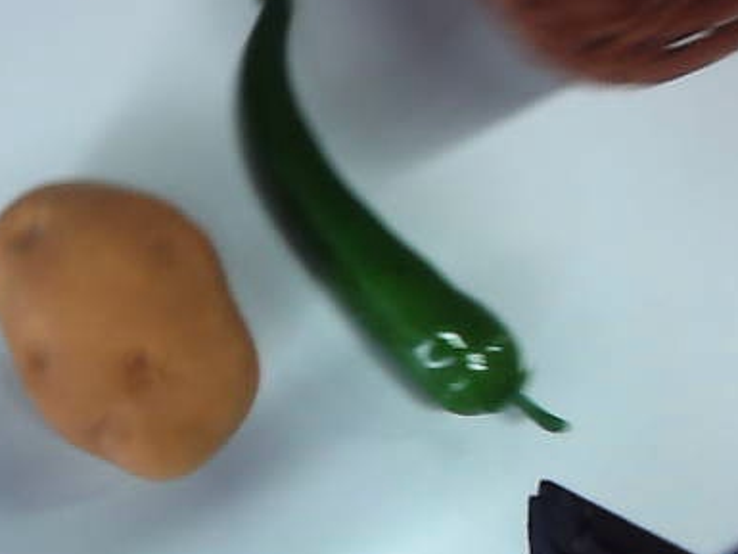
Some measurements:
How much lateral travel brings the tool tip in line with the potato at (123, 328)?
0.030 metres to the left
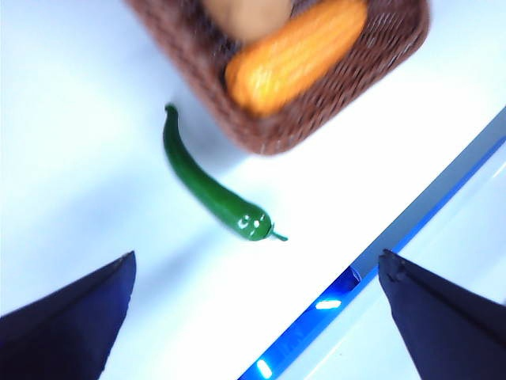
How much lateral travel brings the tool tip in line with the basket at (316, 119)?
0.042 metres to the right
